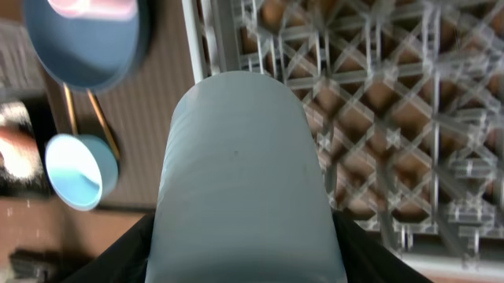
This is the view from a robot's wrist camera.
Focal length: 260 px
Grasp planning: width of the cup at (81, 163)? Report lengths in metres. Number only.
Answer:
0.119
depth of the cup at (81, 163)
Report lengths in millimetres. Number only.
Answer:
445
